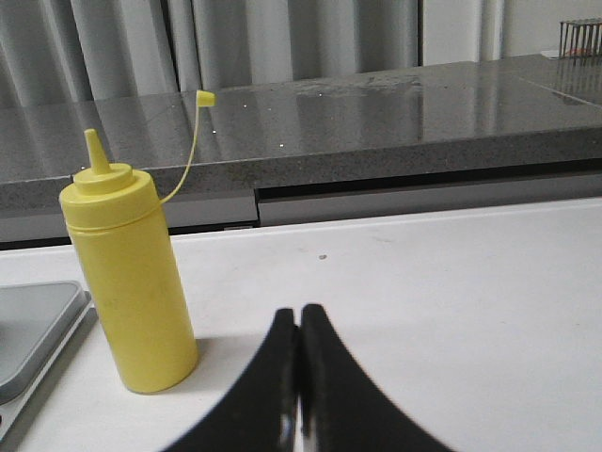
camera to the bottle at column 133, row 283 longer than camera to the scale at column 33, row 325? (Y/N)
N
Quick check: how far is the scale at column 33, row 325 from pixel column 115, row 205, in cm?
approximately 18.0 cm
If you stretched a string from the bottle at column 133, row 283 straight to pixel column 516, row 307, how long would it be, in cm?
approximately 32.0 cm
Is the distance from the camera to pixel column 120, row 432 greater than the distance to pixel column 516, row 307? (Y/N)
N
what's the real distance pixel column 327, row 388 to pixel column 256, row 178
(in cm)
approximately 50.9 cm
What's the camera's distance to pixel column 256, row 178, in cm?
approximately 57.7 cm
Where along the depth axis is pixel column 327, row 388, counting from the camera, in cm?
approximately 7.7 cm
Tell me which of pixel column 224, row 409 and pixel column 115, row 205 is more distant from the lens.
pixel column 115, row 205
